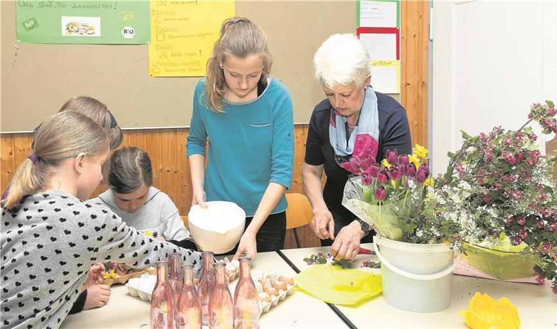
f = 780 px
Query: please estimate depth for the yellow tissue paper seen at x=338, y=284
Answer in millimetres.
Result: Maybe 2323 millimetres.
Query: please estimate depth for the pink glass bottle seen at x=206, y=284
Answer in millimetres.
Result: Maybe 2072 millimetres.
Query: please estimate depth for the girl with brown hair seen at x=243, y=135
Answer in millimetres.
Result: Maybe 2825 millimetres.
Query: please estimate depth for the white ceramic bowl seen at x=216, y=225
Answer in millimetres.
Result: Maybe 2469 millimetres.
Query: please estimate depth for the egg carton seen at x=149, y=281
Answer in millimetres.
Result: Maybe 2253 millimetres.
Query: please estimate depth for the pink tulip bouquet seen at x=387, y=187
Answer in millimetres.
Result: Maybe 2136 millimetres.
